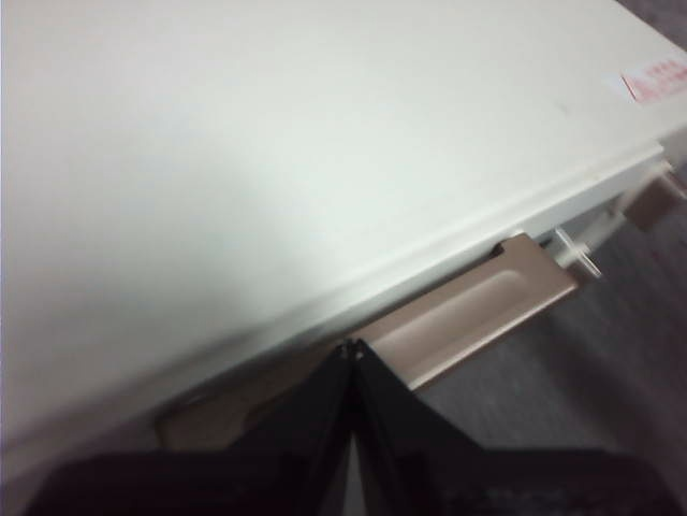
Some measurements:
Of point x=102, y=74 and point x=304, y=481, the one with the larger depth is point x=102, y=74.
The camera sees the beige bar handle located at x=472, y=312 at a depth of 14.9cm.
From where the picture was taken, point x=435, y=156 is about 16.7cm away.
